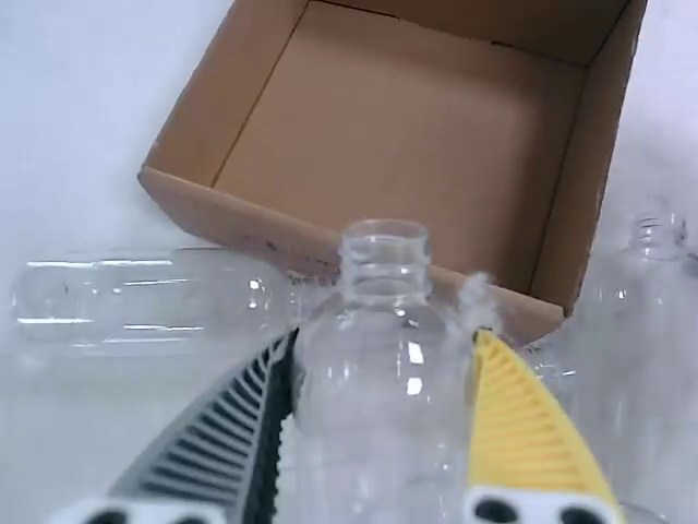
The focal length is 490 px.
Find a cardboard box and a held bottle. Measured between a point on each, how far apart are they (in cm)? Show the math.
Cardboard box: pixel (436, 143), depth ≈ 22.9 cm
Held bottle: pixel (644, 329), depth ≈ 19.4 cm
Difference across the image ≈ 11.1 cm
Depth difference = 22.9 - 19.4 = 3.5 cm
Straight-line distance = sqrt(difference across the image^2 + depth difference^2) = sqrt(11.1^2 + 3.5^2) = 11.6 cm
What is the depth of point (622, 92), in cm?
18.5
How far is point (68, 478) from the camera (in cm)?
19.3
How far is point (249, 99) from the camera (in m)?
0.24
